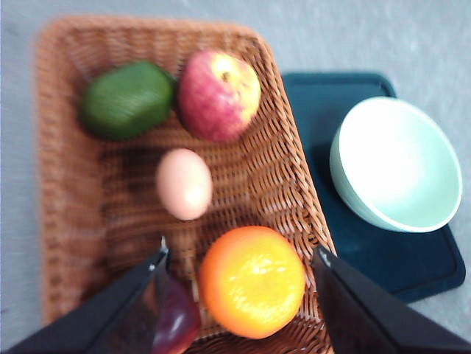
For a loop over y counting up from 0 in top-left-origin pixel coordinates, which is reached first, the red-yellow apple or the egg at (184,184)? Answer: the red-yellow apple
Is it true that the part of the basket at (105,220) is anywhere but the left half of the image? Answer: no
